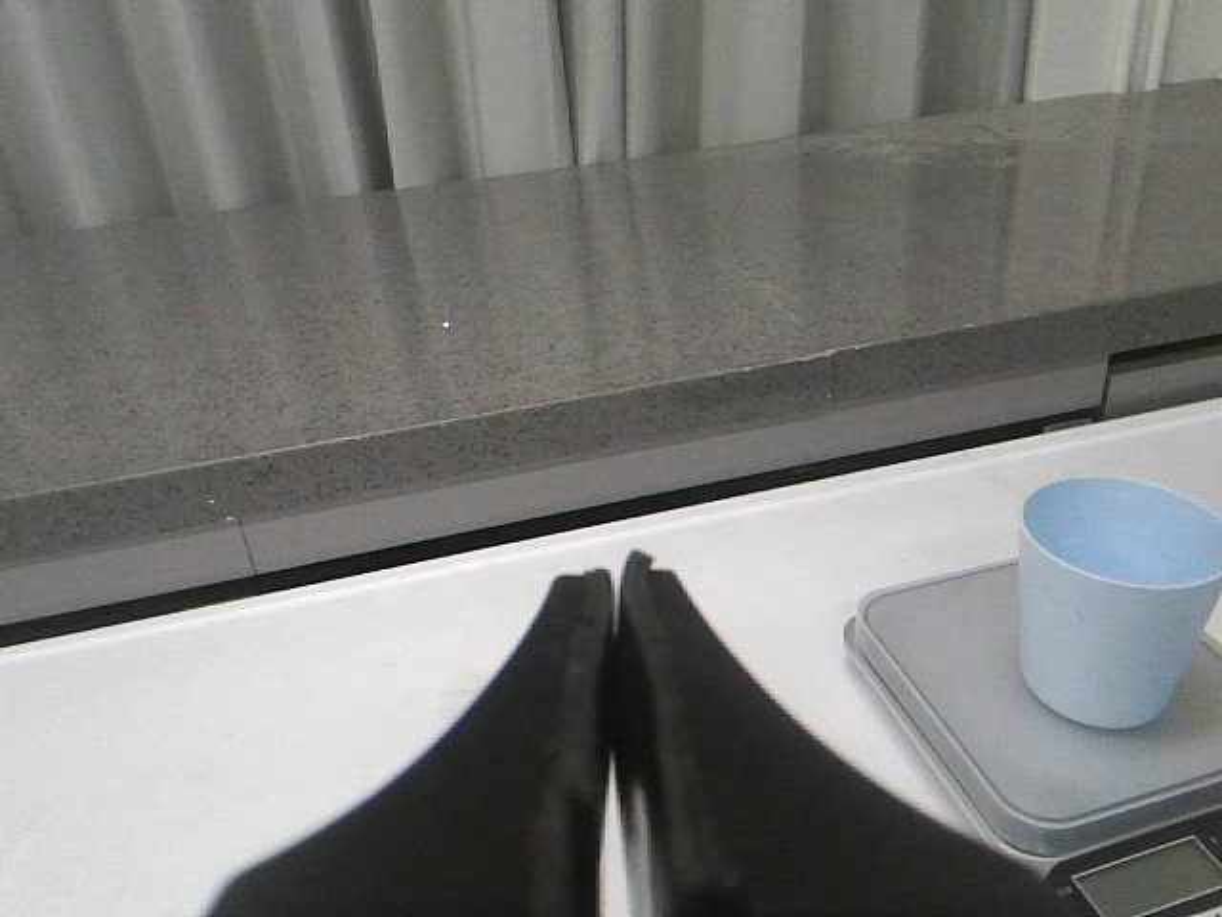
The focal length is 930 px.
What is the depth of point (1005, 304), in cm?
63.3
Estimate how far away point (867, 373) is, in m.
0.604
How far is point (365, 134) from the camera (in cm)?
106.9
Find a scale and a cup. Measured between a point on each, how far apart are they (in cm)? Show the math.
Scale: pixel (1117, 807), depth ≈ 35.8 cm
Cup: pixel (1117, 553), depth ≈ 39.9 cm
Gap across the image ≈ 9.3 cm
Depth gap = 39.9 − 35.8 = 4.1 cm
Straight-line distance = √(gap across the image² + depth gap²) = √(9.3² + 4.1²) = 10.2 cm
